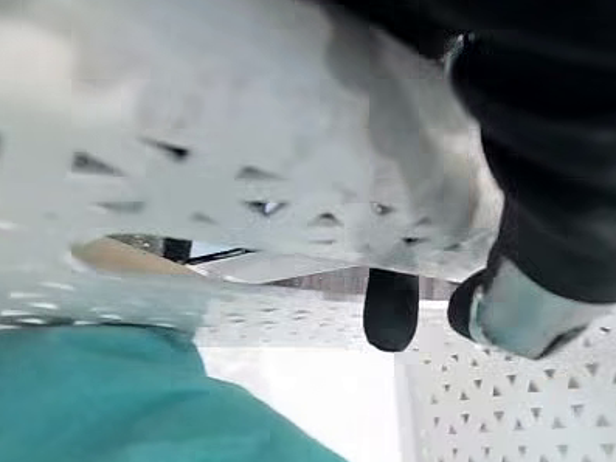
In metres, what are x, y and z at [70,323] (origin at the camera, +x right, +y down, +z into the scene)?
(-0.068, 0.027, 0.147)

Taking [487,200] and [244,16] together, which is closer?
[244,16]

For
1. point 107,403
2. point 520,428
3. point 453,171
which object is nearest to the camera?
point 453,171

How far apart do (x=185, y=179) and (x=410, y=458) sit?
0.235 metres

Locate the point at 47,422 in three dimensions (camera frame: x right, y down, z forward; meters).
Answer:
(-0.066, 0.049, 0.128)

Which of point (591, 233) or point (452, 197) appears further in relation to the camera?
point (452, 197)

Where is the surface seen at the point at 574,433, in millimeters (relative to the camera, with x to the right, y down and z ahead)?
(107, 82, 170)

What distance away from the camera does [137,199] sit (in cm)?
7.4

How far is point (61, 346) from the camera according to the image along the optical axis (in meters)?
0.140

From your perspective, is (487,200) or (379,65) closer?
(379,65)

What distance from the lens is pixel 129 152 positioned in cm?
6.4

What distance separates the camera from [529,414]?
0.190 metres

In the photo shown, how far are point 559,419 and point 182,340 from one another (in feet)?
0.500

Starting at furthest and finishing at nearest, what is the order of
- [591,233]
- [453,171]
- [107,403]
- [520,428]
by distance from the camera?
[520,428] → [107,403] → [453,171] → [591,233]

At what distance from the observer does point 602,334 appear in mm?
163

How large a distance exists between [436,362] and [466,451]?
0.156ft

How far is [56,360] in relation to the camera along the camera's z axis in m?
0.137

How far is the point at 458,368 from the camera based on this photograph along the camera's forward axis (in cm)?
23.0

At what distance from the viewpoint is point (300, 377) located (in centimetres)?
23.6

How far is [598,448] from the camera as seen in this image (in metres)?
0.161

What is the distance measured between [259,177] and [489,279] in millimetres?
47

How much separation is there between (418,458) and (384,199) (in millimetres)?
215
